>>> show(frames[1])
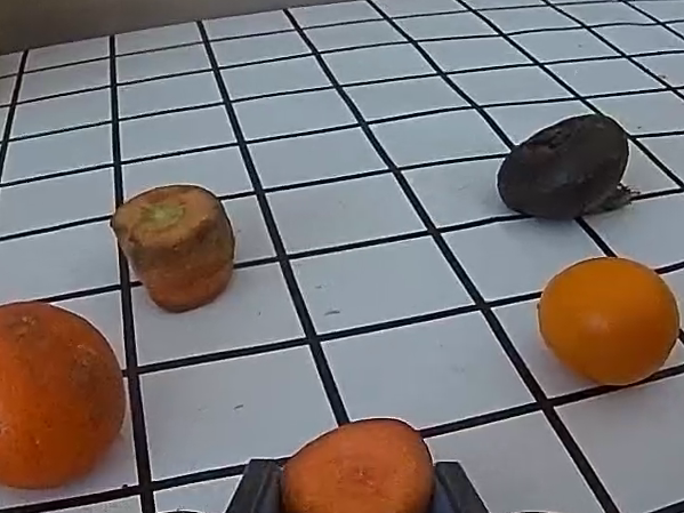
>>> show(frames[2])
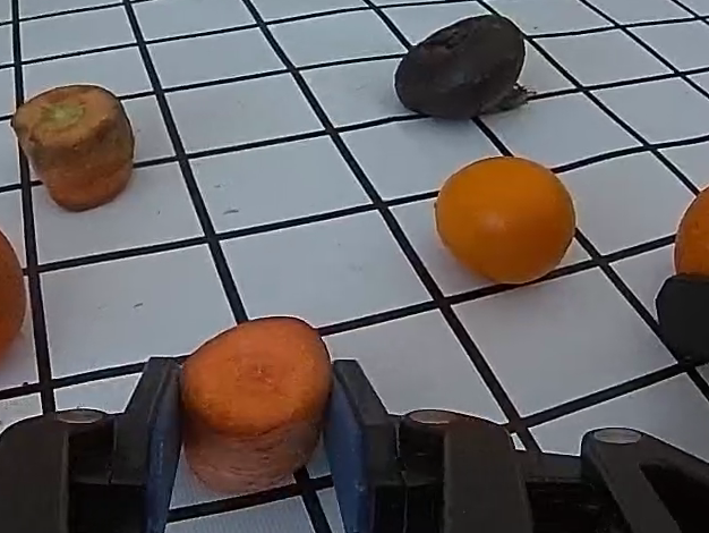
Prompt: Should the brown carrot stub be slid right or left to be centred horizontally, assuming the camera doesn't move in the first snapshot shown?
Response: right

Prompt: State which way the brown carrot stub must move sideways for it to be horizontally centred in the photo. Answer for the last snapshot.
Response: right

